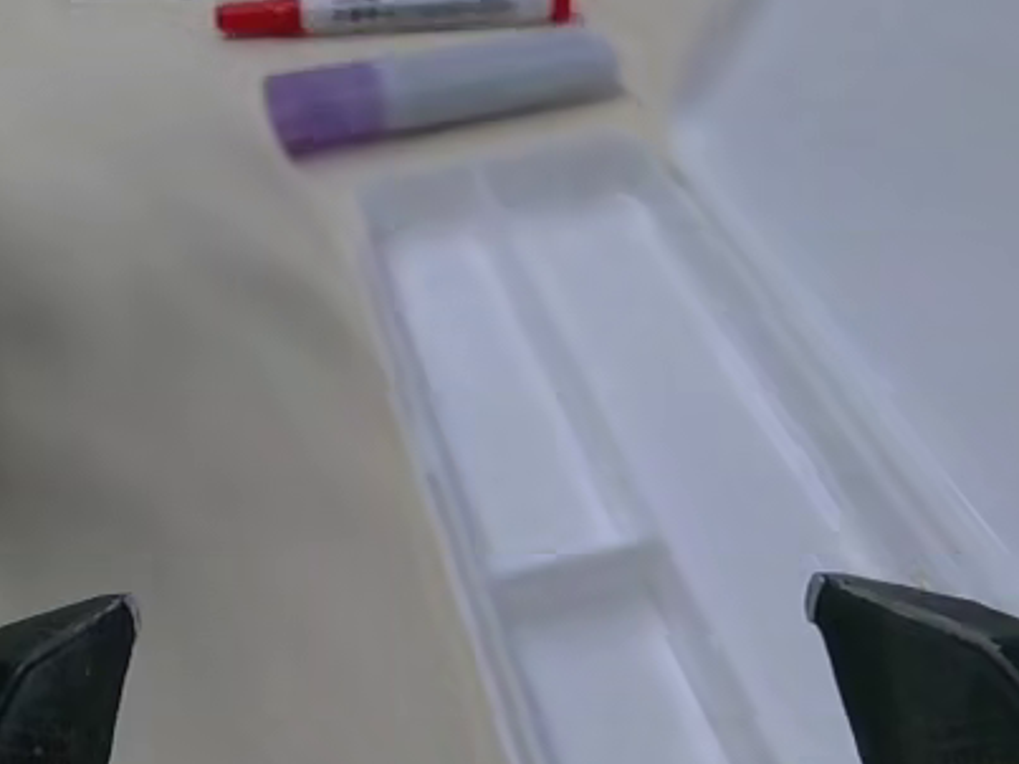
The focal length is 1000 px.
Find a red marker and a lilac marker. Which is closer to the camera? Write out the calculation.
Red marker: pixel (395, 11), depth ≈ 35.4 cm
Lilac marker: pixel (441, 94), depth ≈ 30.7 cm
Comparison: 30.7 < 35.4
Closer to the camera: lilac marker
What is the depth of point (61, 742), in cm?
8.1
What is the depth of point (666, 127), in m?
0.315
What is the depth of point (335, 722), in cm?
18.9
